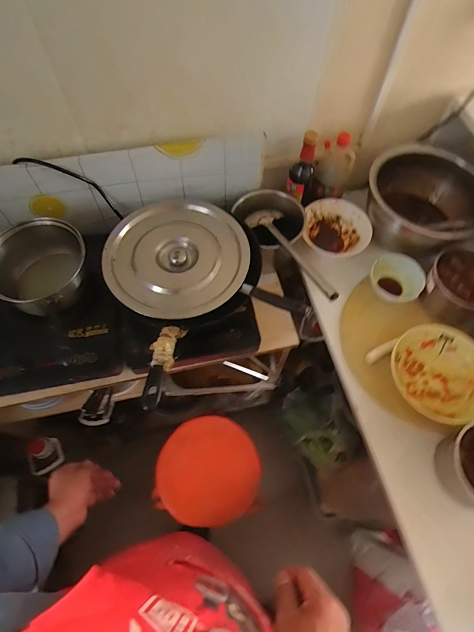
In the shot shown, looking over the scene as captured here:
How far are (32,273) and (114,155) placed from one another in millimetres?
300

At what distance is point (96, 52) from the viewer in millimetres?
549

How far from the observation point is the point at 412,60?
72.0cm

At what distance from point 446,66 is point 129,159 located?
712mm

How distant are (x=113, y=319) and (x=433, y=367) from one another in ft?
2.188

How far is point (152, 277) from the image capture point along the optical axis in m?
0.713

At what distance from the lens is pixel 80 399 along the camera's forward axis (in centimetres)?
89.5

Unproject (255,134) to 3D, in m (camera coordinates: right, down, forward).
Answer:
(0.037, -0.367, 0.722)

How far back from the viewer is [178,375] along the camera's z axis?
0.813 m

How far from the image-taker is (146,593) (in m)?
0.300

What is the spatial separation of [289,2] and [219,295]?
491 millimetres

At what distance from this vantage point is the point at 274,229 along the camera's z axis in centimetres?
79.9

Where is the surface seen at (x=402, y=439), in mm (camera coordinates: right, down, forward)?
(331, 246, 712)

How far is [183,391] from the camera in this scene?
830mm

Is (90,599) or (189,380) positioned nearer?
(90,599)

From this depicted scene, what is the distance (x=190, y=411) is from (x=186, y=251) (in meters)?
0.613

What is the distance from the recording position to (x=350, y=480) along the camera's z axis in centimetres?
92.8

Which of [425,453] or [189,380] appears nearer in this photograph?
[425,453]

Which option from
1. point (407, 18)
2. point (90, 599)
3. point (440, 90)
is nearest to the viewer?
point (90, 599)

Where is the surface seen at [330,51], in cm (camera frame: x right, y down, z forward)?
(17.4, -49.4, 66.6)

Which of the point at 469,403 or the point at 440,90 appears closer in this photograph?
the point at 469,403

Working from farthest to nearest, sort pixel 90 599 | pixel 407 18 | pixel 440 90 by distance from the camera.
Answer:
1. pixel 440 90
2. pixel 407 18
3. pixel 90 599

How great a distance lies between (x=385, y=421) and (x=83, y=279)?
0.665 m
